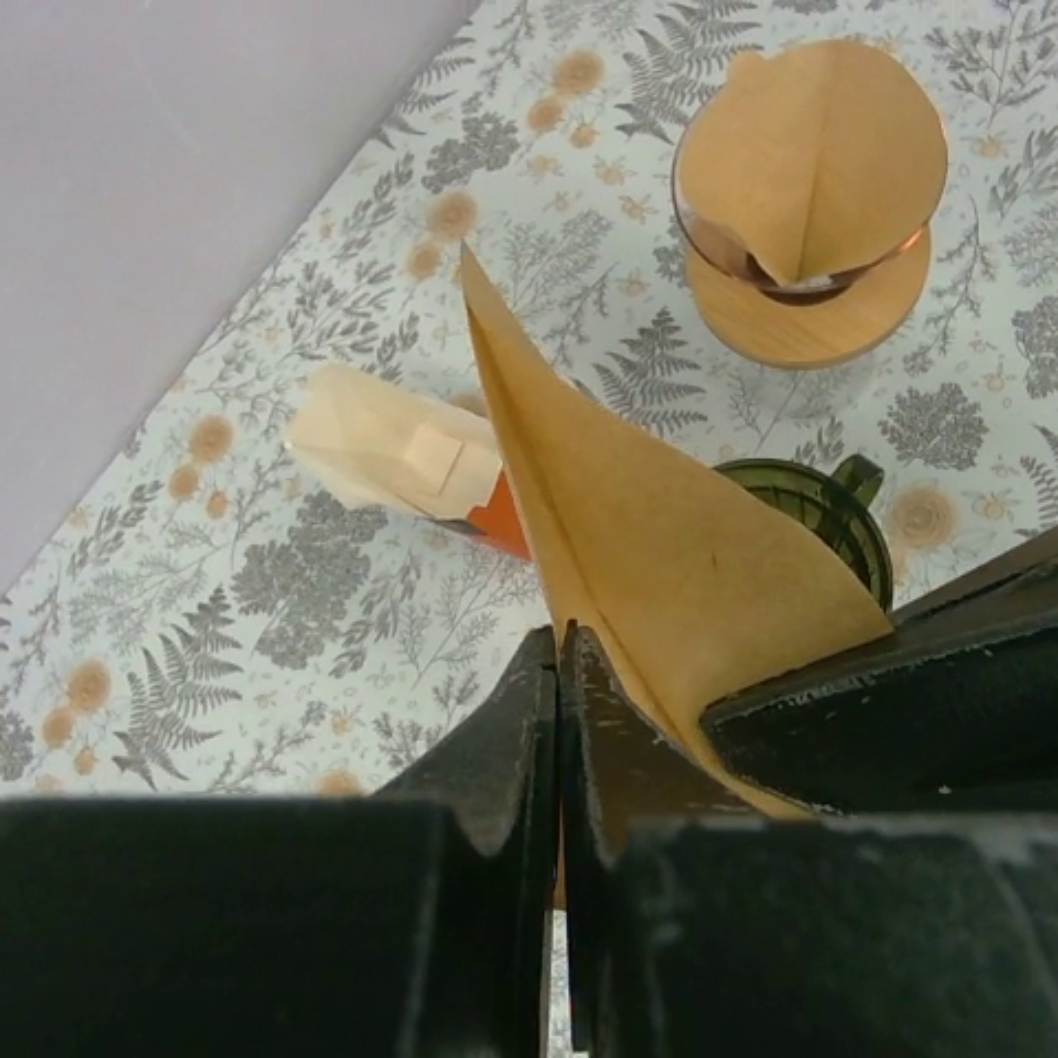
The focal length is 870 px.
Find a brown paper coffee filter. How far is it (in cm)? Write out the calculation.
Pixel: (814, 155)
Edges: (727, 80), (911, 234)
Size in pixels = √((911 − 727)² + (234 − 80)²) = 240 px
True size ≈ 10.5 cm
Distance = focal length × true size / size in pixels = 870 × 10.5 / 240 = 38.1 cm
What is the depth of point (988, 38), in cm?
58.3
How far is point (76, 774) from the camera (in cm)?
65.7
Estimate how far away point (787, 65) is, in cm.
37.3
